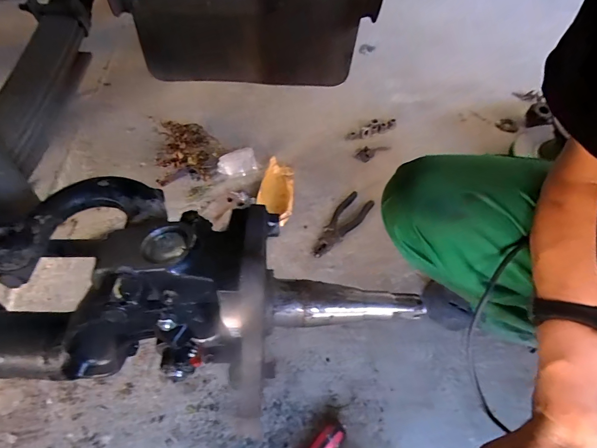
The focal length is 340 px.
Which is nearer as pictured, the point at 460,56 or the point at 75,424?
the point at 75,424

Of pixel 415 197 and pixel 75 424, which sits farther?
pixel 75 424

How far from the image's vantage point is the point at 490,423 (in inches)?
22.09

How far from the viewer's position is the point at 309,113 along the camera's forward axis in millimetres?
1009

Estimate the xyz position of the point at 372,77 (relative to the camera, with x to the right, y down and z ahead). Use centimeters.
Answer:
(22.2, -45.4, 109.3)

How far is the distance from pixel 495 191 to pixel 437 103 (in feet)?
2.564

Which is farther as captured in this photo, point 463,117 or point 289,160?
point 463,117

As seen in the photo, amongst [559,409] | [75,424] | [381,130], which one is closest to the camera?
[559,409]

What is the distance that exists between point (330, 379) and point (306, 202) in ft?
1.264

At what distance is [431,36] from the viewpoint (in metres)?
1.277

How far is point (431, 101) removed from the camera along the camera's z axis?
1.067 metres

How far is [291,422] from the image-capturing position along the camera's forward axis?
1.765ft

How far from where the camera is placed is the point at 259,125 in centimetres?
98.5

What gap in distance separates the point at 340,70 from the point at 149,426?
0.678 m

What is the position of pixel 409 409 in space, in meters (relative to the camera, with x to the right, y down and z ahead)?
(0.170, 0.291, 0.562)

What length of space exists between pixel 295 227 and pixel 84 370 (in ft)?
1.654

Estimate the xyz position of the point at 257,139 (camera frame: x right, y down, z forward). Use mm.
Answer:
(-120, -239, 958)

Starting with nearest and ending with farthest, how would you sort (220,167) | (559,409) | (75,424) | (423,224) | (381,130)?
(559,409)
(423,224)
(75,424)
(220,167)
(381,130)

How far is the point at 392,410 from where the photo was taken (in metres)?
0.560

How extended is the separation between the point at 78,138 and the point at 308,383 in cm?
84.9

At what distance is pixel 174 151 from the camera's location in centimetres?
82.4

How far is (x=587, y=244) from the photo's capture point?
32.1 centimetres

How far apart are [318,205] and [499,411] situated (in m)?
0.484
